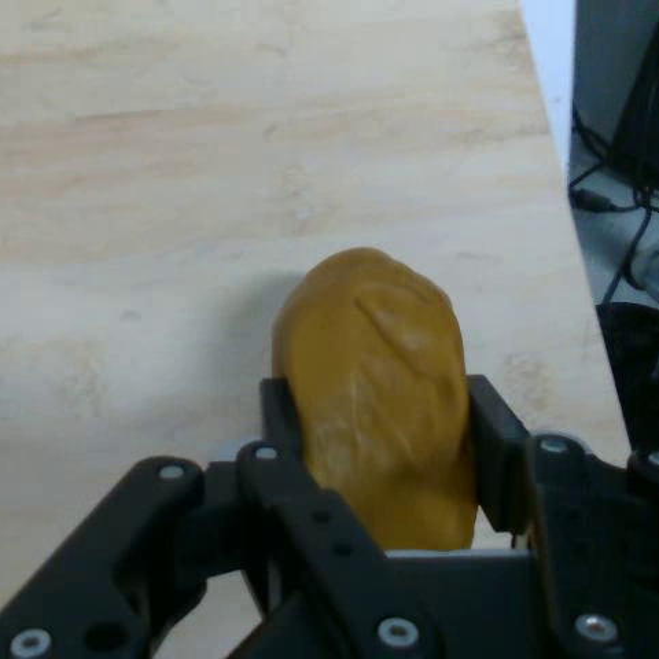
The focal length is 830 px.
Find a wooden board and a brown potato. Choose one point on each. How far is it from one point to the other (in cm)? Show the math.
Wooden board: pixel (76, 247), depth: about 26.0 cm
Brown potato: pixel (380, 391), depth: about 18.3 cm
Gap across the image: about 9.1 cm
Depth gap = 26.0 - 18.3 = 7.7 cm
Straight-line distance = sqrt(gap across the image^2 + depth gap^2) = sqrt(9.1^2 + 7.7^2) = 11.9 cm
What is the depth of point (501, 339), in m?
0.27
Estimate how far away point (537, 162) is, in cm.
28.3
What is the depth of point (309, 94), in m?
0.28
